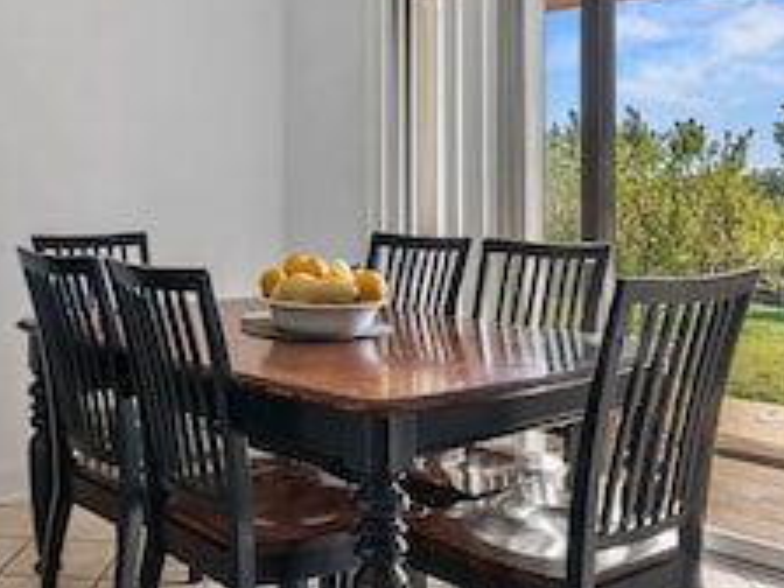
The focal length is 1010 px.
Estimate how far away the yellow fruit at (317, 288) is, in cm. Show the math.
Opposite edges: (264, 285), (358, 285)
Actual size ~ 22.5 cm
Size in the image = 358 - 264 = 94 px
Depth = focal length * actual size / size in the image = 1010 * 22.5 / 94 = 241.8 cm
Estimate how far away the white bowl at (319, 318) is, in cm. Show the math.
Opposite edges: (268, 320), (384, 321)
Actual size ~ 27.5 cm
Size in the image = sqrt((384 - 268)**2 + (321 - 320)**2) = 116 px
Depth = focal length * actual size / size in the image = 1010 * 27.5 / 116 = 239.4 cm
